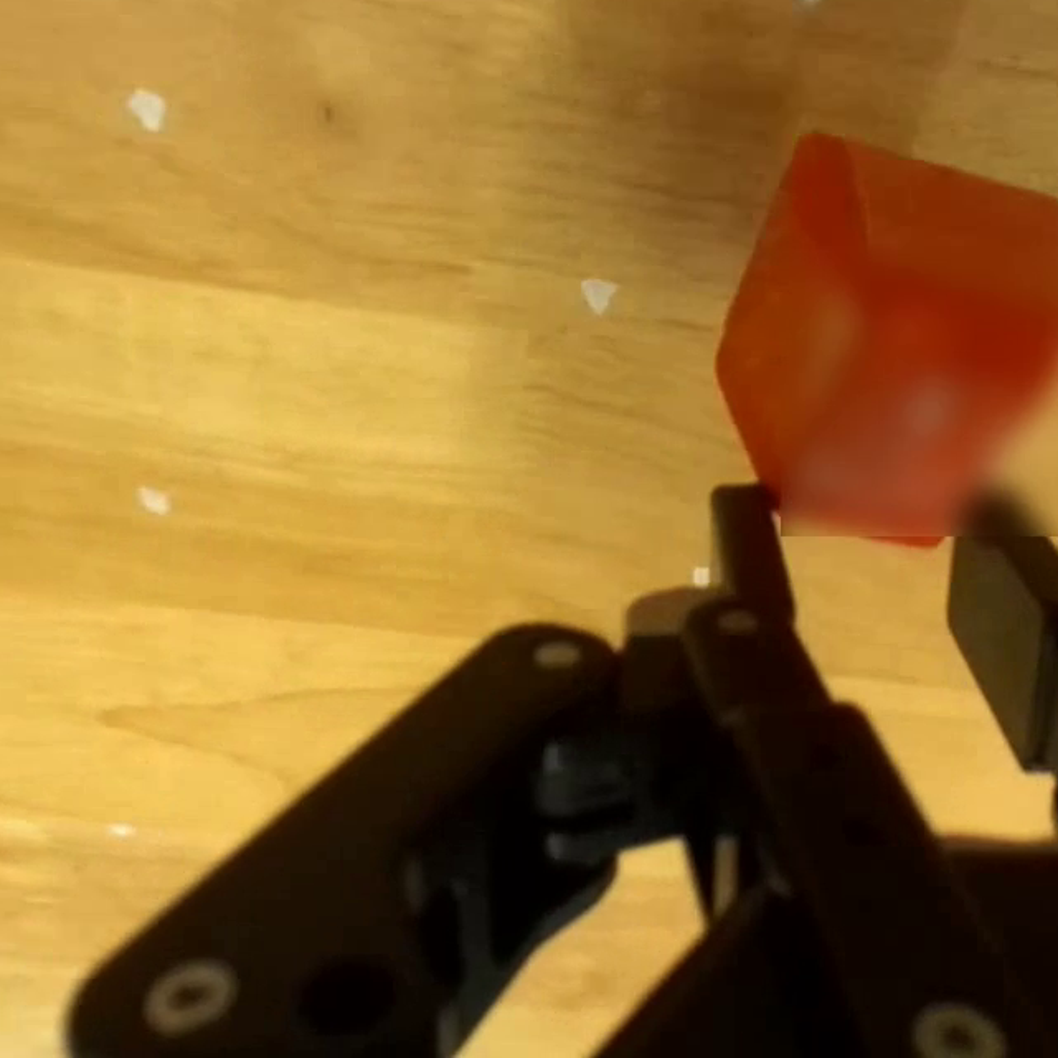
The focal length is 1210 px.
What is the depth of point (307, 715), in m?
0.268
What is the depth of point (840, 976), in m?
0.072
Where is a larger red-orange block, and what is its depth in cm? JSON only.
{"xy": [898, 337], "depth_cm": 14.0}
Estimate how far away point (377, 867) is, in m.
0.090
